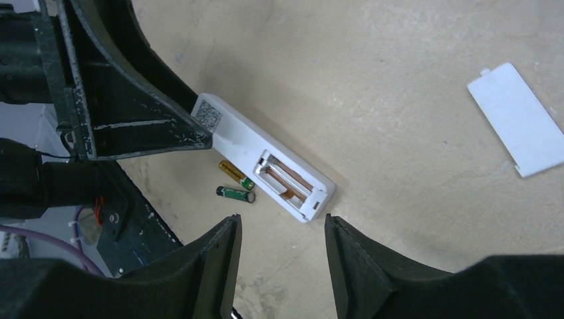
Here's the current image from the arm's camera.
- Of the point at (100,201) and the point at (287,23), which sits deeper in the scene? Tell me briefly.
- The point at (100,201) is the more distant one.
- Say whether the point at (339,300) sits closer to the lens than the point at (327,123) does. (yes/no)
- Yes
- the depth at the point at (398,84) in inches? Roughly is fine. Tell me briefly.
- The depth is 8 in.
- Can you measure the point at (339,300) to the point at (100,201) in inches? Roughly is fine. Tell me briefly.
- My estimate is 16 in.
